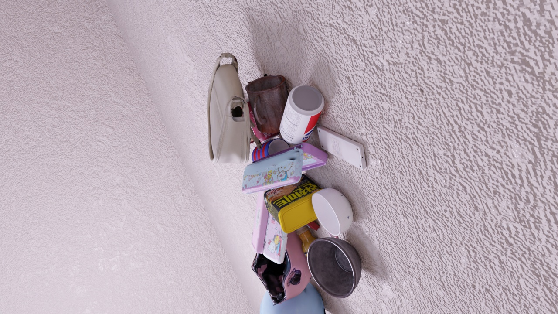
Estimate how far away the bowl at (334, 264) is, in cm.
94.6
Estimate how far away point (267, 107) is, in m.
0.837
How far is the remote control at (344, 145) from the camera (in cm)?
78.2
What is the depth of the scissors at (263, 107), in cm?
97.5
